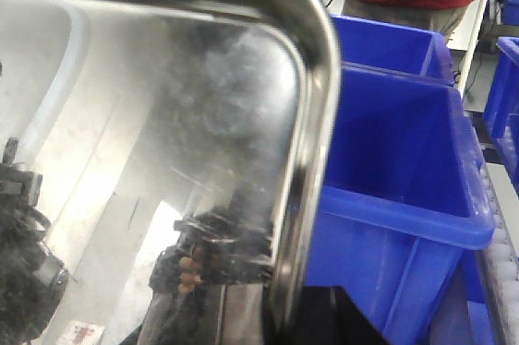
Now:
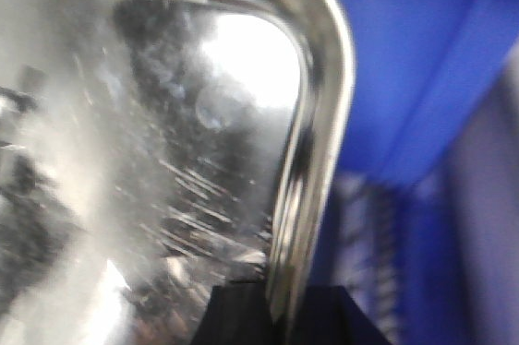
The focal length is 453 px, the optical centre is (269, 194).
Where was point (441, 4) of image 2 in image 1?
[385, 241]
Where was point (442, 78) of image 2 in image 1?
[397, 283]
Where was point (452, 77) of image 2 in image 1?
[403, 283]
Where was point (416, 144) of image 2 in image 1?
[391, 327]
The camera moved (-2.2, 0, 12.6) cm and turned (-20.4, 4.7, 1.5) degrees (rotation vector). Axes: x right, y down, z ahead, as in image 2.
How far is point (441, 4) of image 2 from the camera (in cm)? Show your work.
In image 1: (385, 241)
Lens distortion: small
With the camera's turn undone = (385, 241) rotated by (20.4, -4.7, -1.5) degrees = (347, 75)
Parallax in x = 347 - 441 = -94 px
Pixels from centre = 347 - 269 = 78 px
Depth = (focal length * move right - pixels from centre * move ahead) / parallax = (453 * (-2.2) - 78 * 12.6) / (-94) = (-996.6 - 982.8) / (-94) = -1979.4 / (-94) = 21.1 cm
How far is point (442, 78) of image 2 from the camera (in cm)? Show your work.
In image 1: (397, 283)
Lens distortion: small
With the camera's turn undone = (397, 283) rotated by (20.4, -4.7, -1.5) degrees = (357, 117)
Parallax in x = 357 - 442 = -85 px
Pixels from centre = 357 - 269 = 88 px
Depth = (focal length * move right - pixels from centre * move ahead) / parallax = (453 * (-2.2) - 88 * 12.6) / (-85) = (-996.6 - 1108.8) / (-85) = -2105.4 / (-85) = 24.8 cm
